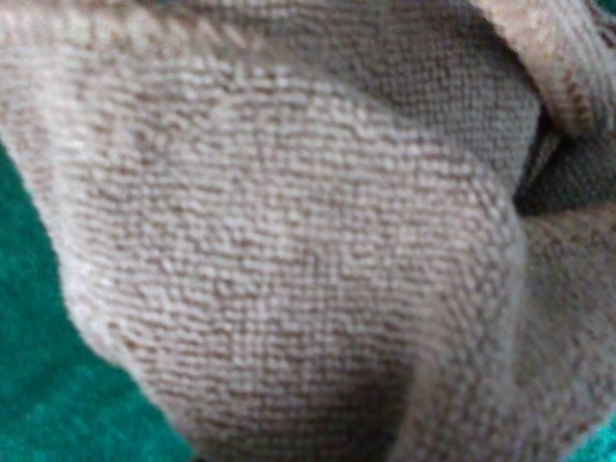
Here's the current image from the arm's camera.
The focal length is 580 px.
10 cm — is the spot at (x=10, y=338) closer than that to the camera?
no
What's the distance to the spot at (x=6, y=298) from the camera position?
0.259 m
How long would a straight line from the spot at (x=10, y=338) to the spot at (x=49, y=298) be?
0.032 m
